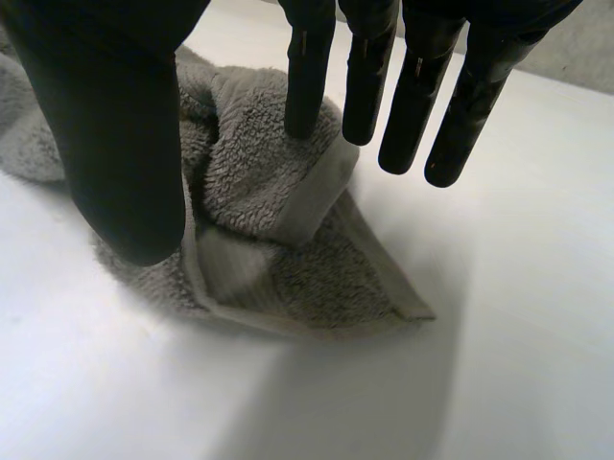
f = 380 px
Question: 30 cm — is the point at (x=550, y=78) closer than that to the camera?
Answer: no

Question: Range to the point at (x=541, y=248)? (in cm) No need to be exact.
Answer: approximately 32 cm

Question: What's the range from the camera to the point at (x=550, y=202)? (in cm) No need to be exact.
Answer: approximately 36 cm

